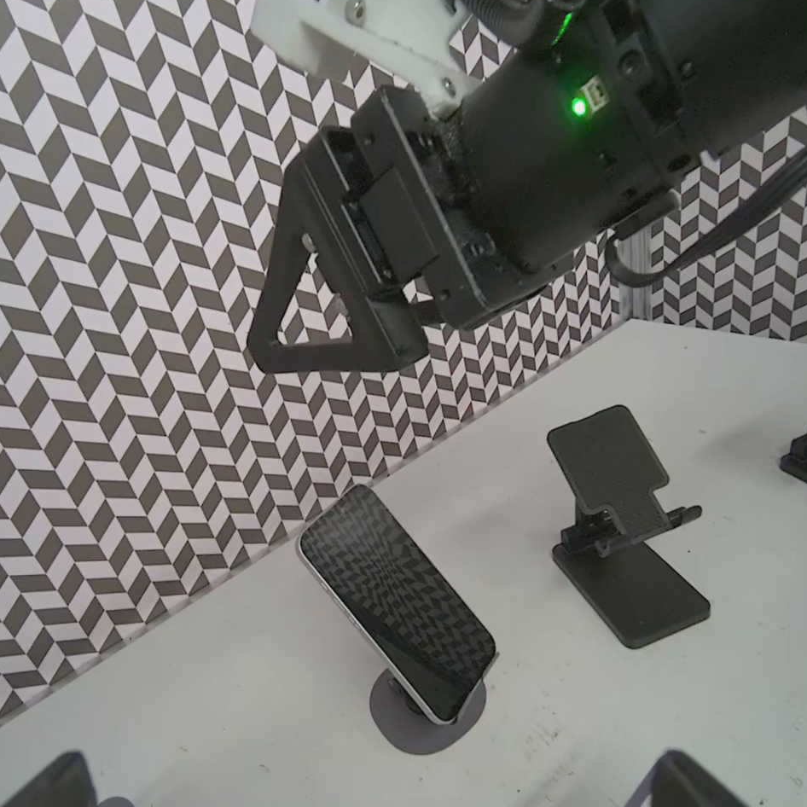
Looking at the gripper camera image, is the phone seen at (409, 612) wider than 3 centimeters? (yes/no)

yes

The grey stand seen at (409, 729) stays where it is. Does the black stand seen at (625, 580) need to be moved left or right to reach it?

left

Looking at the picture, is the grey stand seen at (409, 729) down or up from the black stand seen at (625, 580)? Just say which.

down

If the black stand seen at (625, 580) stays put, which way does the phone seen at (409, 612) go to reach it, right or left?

right

